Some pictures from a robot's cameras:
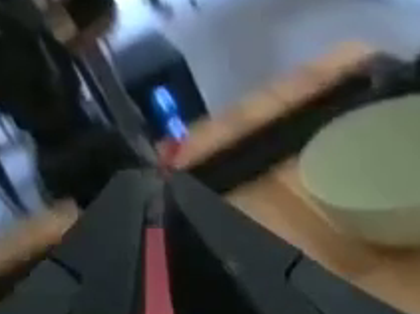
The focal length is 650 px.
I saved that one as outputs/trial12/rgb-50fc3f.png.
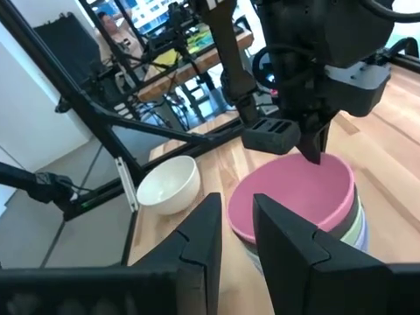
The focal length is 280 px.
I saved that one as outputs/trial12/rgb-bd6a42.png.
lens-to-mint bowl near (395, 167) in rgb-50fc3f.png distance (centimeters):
61
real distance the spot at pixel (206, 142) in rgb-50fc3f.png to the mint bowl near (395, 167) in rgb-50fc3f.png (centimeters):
29
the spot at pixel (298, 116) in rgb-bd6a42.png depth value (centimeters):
31
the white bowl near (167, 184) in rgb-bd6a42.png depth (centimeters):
68
